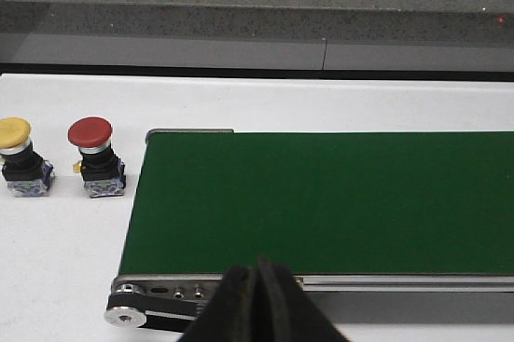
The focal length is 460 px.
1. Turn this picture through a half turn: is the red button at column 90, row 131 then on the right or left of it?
Right
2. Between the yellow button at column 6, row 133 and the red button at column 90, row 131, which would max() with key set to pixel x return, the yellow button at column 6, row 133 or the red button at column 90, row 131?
The red button
